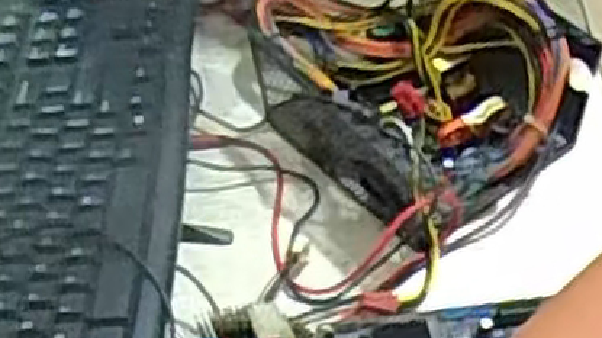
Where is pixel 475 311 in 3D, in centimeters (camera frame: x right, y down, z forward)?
(9.8, 8.0, 62.8)

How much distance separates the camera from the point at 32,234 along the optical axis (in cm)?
60.8

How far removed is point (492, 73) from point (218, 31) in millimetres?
203

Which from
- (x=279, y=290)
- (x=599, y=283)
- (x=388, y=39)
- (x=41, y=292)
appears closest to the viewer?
(x=599, y=283)

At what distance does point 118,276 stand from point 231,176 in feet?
0.481

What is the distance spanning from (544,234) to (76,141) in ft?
0.944

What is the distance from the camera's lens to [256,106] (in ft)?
2.444

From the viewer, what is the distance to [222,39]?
79.7cm

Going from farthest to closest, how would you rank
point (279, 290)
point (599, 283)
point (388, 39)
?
point (388, 39)
point (279, 290)
point (599, 283)

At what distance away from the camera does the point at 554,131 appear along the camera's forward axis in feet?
2.313

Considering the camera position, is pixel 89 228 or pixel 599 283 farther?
pixel 89 228

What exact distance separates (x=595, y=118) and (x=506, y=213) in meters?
0.083

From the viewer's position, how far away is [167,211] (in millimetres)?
620

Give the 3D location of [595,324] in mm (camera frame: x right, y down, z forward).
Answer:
(96, 51, 363)

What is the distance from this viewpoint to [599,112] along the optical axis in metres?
0.698

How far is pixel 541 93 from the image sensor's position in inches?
26.40

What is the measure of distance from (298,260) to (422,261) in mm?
76

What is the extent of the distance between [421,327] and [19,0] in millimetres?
347

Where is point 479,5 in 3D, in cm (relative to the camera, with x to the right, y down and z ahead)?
(11.1, -10.2, 69.6)

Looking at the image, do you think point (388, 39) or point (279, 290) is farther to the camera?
point (388, 39)

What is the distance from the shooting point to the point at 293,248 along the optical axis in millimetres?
673

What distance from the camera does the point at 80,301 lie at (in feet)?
1.883
